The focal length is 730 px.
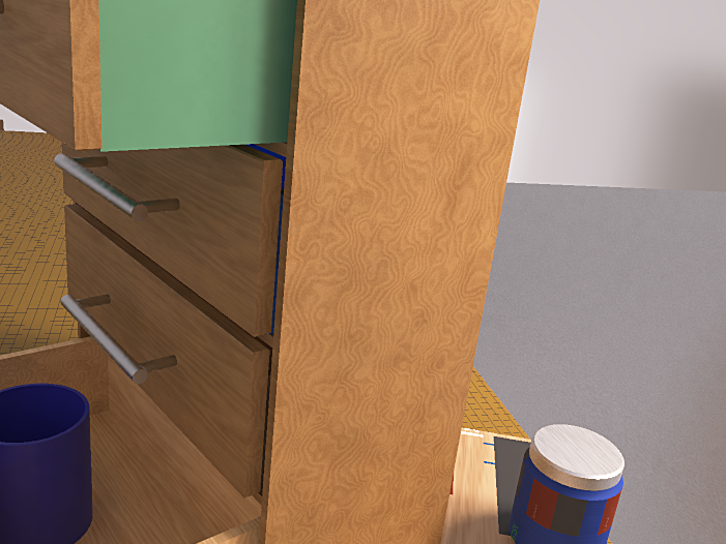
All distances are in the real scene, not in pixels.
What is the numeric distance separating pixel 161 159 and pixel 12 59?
125mm

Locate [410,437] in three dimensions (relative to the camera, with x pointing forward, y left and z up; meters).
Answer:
(0.539, -0.035, -0.123)

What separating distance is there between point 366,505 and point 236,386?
154 mm

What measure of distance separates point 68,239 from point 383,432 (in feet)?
1.120

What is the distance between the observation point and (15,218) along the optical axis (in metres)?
1.270

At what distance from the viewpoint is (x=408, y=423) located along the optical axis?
531 mm

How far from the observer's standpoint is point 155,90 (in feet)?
1.099

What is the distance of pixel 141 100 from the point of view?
1.090 ft

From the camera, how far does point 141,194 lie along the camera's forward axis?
513mm

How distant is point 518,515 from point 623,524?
1469mm

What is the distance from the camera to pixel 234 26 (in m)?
0.349

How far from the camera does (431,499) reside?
587mm

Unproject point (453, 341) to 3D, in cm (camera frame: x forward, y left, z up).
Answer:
(53.2, -6.6, -5.1)

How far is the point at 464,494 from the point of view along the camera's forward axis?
0.689 meters

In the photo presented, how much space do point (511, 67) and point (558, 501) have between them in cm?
34.1

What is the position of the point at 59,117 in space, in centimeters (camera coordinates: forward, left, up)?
(32.7, 13.8, 7.0)

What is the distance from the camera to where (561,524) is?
58.8 centimetres

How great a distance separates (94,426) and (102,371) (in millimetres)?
53
